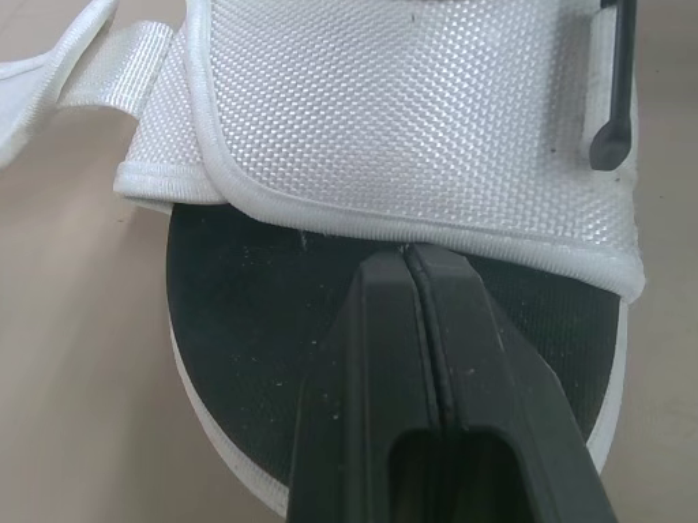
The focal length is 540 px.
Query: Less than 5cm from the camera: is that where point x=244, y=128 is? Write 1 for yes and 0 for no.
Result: 0
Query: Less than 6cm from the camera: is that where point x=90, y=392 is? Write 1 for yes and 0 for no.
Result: 0
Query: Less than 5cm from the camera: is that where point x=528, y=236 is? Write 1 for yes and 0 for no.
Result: 0
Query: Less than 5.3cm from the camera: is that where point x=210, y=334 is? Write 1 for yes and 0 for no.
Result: 0
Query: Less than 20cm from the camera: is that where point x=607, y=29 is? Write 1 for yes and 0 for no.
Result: 1
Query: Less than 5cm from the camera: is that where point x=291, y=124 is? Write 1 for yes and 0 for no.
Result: 0
